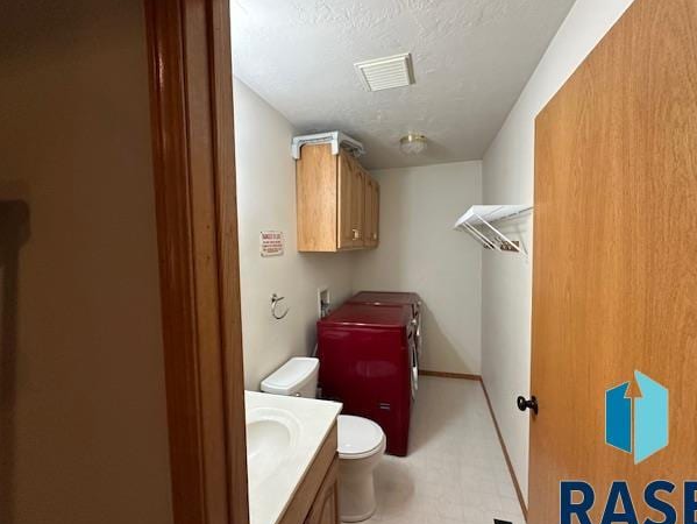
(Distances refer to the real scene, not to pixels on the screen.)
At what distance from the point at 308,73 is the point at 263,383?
5.36 ft

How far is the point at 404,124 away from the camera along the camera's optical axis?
2.05 m

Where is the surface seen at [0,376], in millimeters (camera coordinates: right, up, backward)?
(-723, -238, -623)

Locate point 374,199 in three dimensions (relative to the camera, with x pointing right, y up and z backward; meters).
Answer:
(0.27, 0.66, -3.09)

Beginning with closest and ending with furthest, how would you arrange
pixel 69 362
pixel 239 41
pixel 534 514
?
pixel 69 362, pixel 534 514, pixel 239 41

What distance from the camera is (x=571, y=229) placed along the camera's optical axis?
80 centimetres

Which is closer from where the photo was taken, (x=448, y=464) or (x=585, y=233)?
(x=585, y=233)

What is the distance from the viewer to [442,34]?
1.17 m

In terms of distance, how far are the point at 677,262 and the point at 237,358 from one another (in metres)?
0.78

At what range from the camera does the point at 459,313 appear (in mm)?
3228

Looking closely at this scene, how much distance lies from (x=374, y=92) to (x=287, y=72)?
47 centimetres

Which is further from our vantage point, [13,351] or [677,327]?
[13,351]

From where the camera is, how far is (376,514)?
5.45 feet

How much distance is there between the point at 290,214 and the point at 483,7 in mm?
1443

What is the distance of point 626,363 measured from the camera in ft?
1.92

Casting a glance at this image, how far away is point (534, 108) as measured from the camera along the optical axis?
1.42 meters

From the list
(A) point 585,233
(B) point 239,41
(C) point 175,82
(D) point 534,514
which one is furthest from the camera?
(B) point 239,41

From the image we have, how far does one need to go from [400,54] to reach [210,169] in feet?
3.88

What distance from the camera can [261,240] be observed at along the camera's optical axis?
169 centimetres

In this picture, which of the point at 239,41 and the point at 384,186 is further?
the point at 384,186

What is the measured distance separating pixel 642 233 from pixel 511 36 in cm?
110

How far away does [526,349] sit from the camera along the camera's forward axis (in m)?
1.54

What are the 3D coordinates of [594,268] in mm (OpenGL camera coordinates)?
(587, -15, -693)
